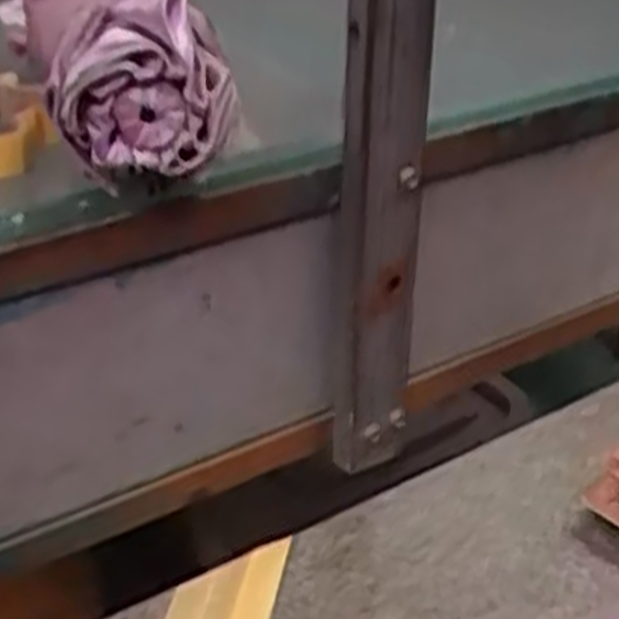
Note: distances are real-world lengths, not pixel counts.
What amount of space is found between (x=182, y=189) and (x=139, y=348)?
0.298 feet

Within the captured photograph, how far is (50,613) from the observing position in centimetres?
106.2

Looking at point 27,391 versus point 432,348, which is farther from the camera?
point 432,348

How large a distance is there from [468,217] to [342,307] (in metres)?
0.102

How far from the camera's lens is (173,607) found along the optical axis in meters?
0.634

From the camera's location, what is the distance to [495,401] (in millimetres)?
1072

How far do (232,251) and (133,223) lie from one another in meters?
0.057

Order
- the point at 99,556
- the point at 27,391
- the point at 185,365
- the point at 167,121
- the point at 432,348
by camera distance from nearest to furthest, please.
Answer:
the point at 167,121
the point at 27,391
the point at 185,365
the point at 432,348
the point at 99,556

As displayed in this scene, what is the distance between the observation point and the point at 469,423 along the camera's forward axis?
107.6 cm

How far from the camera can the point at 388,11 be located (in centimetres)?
54.0

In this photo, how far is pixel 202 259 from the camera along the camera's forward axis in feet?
1.845

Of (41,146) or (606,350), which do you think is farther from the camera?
(606,350)

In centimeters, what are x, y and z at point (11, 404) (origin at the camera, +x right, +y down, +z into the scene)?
(-13.8, 4.5, 53.7)

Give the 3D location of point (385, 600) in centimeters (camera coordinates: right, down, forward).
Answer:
(4.3, 16.5, 63.4)

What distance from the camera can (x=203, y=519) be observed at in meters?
1.020

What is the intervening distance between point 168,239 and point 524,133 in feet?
0.814

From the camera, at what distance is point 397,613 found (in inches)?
24.62

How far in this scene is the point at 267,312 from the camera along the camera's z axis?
0.603 meters

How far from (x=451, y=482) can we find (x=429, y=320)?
0.371ft

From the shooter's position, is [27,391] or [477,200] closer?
[27,391]

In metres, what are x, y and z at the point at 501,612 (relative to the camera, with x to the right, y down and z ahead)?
(0.108, 0.171, 0.627)

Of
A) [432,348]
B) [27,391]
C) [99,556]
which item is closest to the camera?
[27,391]

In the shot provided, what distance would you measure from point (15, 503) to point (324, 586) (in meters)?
0.186
